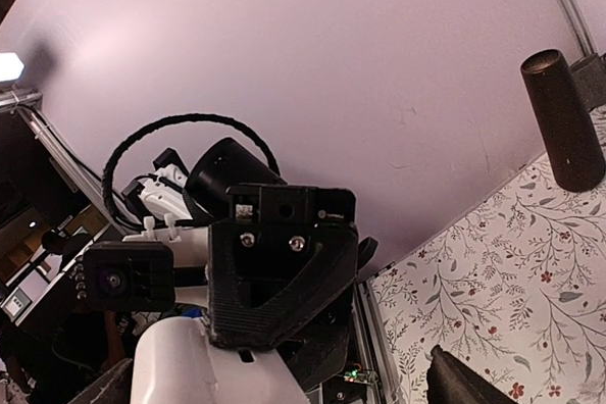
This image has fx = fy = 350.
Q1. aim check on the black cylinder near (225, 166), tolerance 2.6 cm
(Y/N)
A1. N

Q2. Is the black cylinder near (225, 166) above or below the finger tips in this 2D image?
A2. above

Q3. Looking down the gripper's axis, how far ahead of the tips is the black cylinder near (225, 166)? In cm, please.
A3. ~16.6 cm

